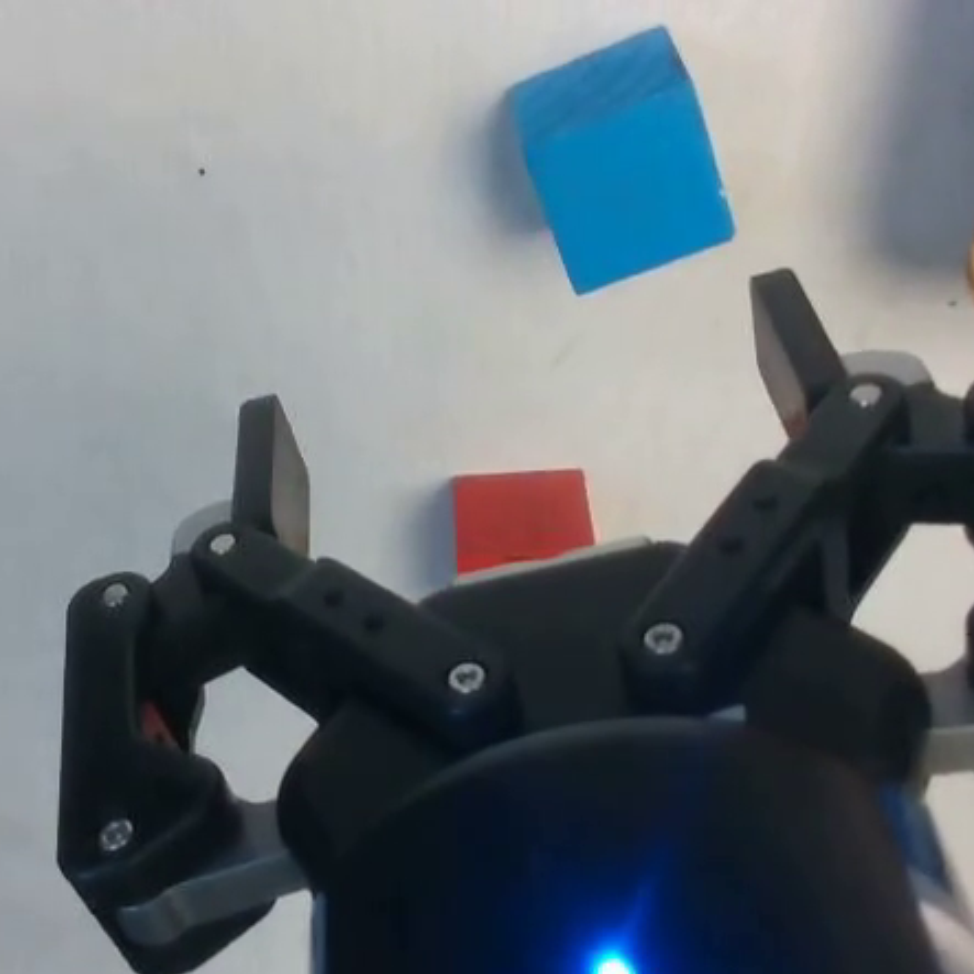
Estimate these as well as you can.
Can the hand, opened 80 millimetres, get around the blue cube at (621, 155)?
yes

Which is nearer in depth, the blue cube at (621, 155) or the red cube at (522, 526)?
the blue cube

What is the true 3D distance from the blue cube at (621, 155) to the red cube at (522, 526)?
5.8 inches

